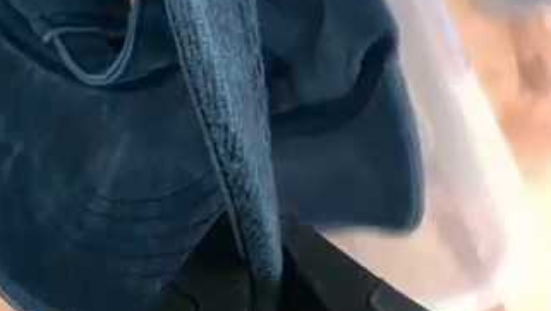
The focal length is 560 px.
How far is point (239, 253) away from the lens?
0.085 metres

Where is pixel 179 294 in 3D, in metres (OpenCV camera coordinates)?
(-0.013, 0.018, 0.071)

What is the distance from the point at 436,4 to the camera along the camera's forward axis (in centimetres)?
38.7

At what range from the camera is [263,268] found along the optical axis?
0.087 metres

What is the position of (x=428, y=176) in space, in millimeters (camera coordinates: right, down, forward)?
(102, 14, 392)

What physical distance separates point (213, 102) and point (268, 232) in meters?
0.022

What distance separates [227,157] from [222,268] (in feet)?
0.057

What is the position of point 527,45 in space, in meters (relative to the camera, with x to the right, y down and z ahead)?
(0.166, -0.073, 0.388)

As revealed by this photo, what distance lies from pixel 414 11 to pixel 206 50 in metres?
0.329

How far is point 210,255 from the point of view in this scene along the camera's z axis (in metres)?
0.084

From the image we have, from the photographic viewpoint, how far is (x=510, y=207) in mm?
393

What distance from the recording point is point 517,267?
395 mm

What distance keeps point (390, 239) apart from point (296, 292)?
32.2cm

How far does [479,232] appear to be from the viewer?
394mm

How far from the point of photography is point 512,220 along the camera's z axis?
39.3cm

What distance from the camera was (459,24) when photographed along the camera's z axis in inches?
15.26
